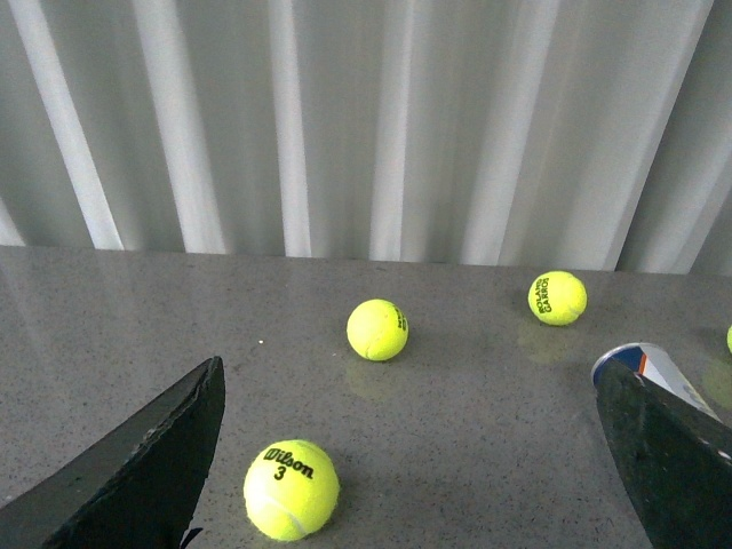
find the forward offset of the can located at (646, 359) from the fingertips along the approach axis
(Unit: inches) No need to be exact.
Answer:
~9 inches
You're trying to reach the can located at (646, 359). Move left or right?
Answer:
right
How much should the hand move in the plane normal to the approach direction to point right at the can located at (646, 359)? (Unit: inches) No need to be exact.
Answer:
right 9 inches, down 7 inches
